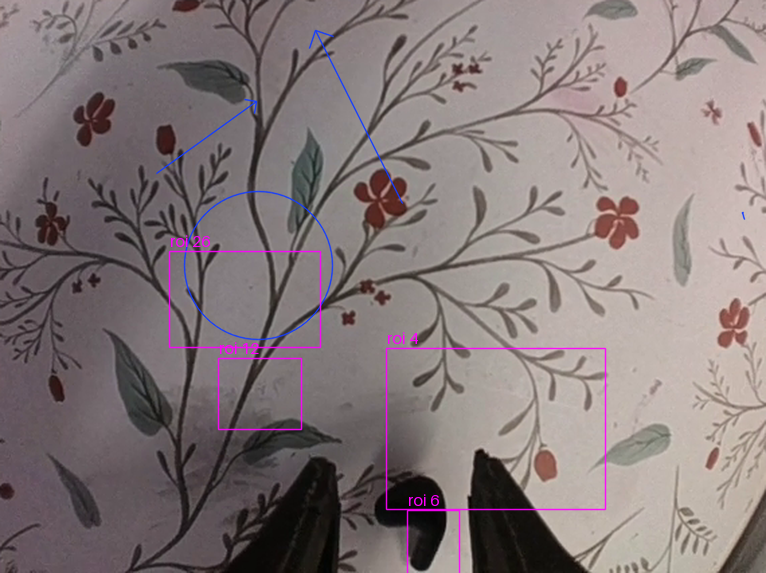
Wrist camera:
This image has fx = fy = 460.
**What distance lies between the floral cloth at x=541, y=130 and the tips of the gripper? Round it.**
10 cm

